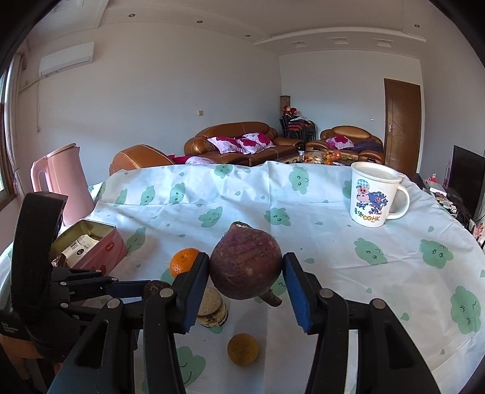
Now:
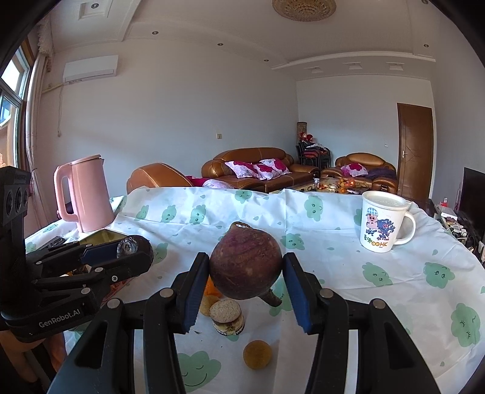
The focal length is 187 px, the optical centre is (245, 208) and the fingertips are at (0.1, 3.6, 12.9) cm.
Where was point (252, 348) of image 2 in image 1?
[237, 342]
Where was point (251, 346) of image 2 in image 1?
[236, 340]
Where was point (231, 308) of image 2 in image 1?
[211, 298]
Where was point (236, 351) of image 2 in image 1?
[220, 345]
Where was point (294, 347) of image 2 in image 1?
[284, 338]
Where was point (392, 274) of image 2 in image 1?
[386, 251]
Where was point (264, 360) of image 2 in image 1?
[251, 356]
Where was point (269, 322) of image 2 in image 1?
[255, 311]
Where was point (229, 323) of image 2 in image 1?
[210, 315]
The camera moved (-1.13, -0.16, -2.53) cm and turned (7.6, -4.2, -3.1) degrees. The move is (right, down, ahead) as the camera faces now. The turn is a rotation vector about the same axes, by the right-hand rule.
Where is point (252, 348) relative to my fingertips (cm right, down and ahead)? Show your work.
Same point in image 1: (237, 342)
Lens distortion: too large to triangulate
Depth ≈ 13.1 cm
Right of the camera ≈ 0.7 cm
Down from the camera ≈ 12.3 cm
From the fingertips = (right, down, depth) − fingertips = (0.7, 12.3, 13.1) − (0.1, 3.6, 12.9) = (0.6, 8.7, 0.2) cm
Between the fingers? no
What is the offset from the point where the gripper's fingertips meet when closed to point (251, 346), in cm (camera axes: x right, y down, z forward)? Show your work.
Same point in image 1: (236, 340)
Lens distortion: too large to triangulate
Depth ≈ 13.2 cm
Right of the camera ≈ 0.6 cm
Down from the camera ≈ 12.2 cm
From the fingertips = (right, down, depth) − fingertips = (0.6, 12.2, 13.2) − (0.1, 3.6, 12.9) = (0.5, 8.6, 0.3) cm
Between the fingers? no
